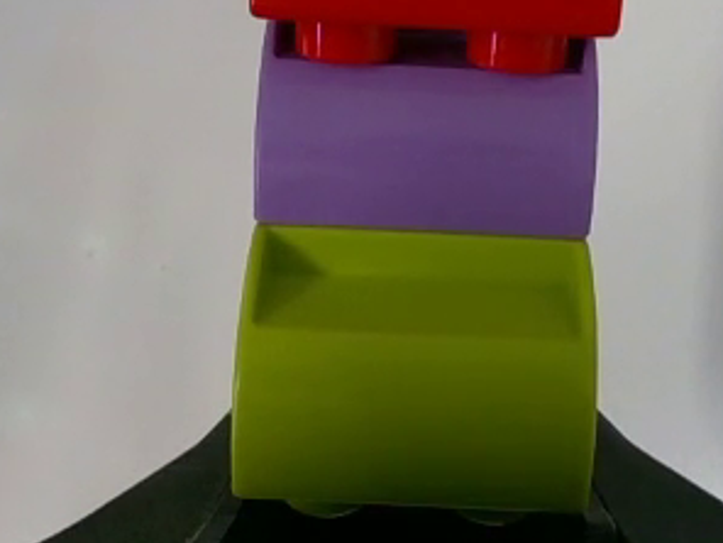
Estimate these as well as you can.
Given a maximum jaw aperture of 5 cm, is the green lego @ 416,368 too wide to be grasped between the jaws?
(A) No
(B) Yes
A
Using the green lego @ 416,368 as the origin, is the purple brick @ 438,145 up or down along the image's vertical axis?
(A) down
(B) up
B
